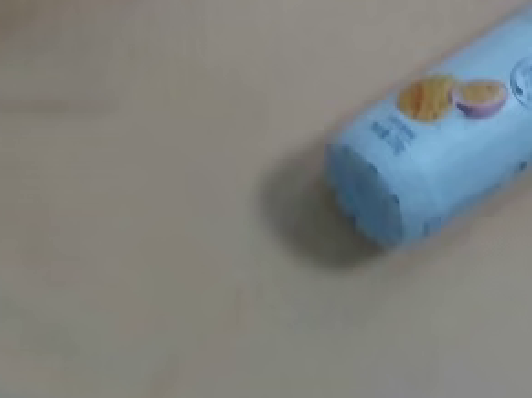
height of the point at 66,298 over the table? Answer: 0.0 cm
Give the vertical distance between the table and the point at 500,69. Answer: 4.6 cm
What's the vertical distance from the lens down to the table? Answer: 39.9 cm
